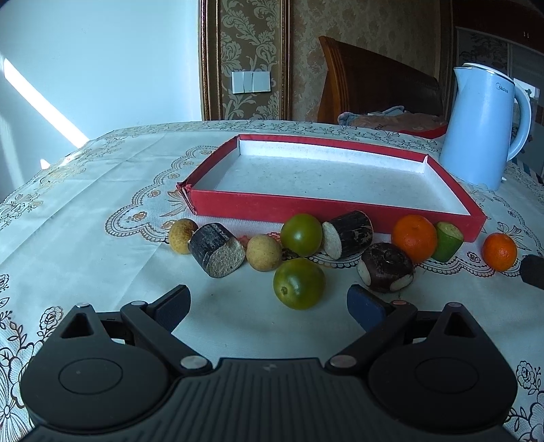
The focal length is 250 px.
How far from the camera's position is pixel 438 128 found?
52.97 inches

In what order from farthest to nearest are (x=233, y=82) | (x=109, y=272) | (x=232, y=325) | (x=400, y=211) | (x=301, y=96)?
(x=301, y=96) > (x=233, y=82) > (x=400, y=211) > (x=109, y=272) > (x=232, y=325)

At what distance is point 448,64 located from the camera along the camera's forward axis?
1934mm

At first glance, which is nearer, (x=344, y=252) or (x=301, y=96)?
(x=344, y=252)

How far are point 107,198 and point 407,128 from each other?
134.7 centimetres

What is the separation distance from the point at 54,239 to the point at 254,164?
28.8 cm

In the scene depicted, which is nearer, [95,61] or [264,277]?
[264,277]

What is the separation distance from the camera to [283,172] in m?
0.345

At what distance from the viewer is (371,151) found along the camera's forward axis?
36.4 centimetres

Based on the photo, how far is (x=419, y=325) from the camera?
8.3 centimetres

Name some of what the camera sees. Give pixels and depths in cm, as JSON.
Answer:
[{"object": "shallow red tray", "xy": [326, 205], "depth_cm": 21.5}, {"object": "wooden chair", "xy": [374, 81], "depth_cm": 123.5}]

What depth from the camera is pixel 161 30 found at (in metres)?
0.637

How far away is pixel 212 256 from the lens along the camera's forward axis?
0.559ft

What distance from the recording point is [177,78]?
0.765m

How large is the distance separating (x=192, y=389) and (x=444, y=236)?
22.4 cm

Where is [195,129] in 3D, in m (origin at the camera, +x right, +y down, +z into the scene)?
(-0.183, -0.242, 0.583)

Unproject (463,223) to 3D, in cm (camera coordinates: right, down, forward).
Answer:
(20.0, -0.3, 20.6)

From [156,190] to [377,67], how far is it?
1.545 meters
